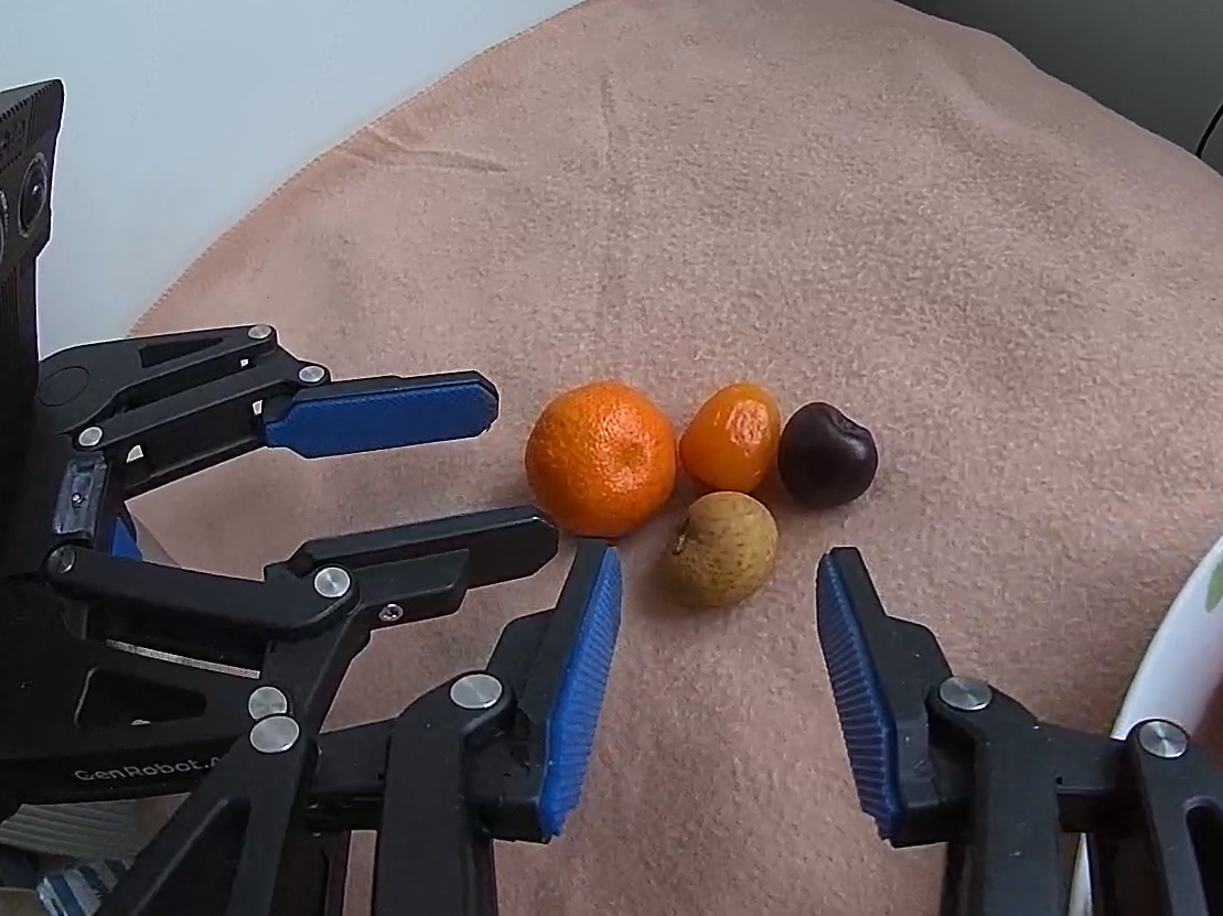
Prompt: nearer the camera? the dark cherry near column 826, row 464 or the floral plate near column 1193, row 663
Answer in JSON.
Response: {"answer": "floral plate"}

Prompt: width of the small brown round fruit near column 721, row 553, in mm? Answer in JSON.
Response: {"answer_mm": 22}

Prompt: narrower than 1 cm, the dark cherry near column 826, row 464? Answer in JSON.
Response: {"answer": false}

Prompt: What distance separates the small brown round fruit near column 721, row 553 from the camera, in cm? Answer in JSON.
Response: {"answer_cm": 14.2}

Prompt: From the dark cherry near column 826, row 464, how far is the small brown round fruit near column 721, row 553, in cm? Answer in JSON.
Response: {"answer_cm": 3.2}

